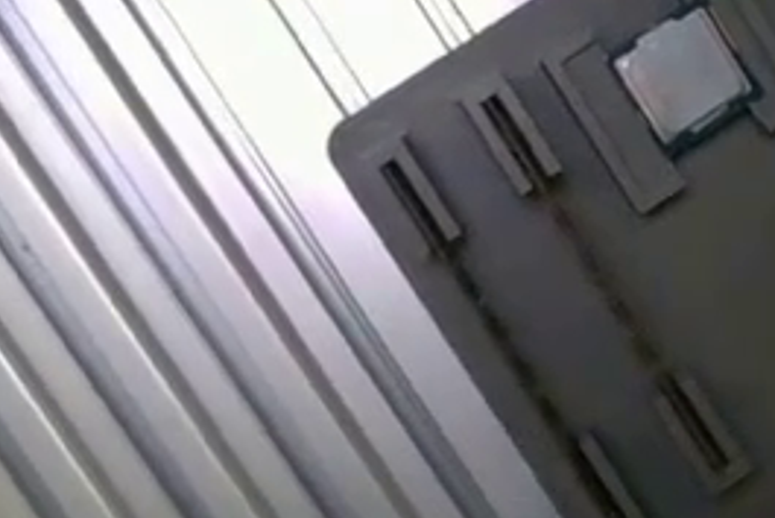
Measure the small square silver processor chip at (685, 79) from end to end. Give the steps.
Actual span: about 3.4 cm
Edge pixels: (656, 30), (713, 125)
Apparent span = sqrt((713 - 656)^2 + (125 - 30)^2) = 111 px
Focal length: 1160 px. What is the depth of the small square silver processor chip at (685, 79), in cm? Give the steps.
Distance = focal length * actual span / apparent span = 1160 * 3.4 / 111 = 35.5 cm
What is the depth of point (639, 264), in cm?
36.6
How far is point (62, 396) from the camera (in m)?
0.375
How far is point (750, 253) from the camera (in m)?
0.367
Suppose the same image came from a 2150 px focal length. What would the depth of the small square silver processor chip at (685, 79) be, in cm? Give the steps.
Distance = focal length * actual span / apparent span = 2150 * 3.4 / 111 = 65.9 cm
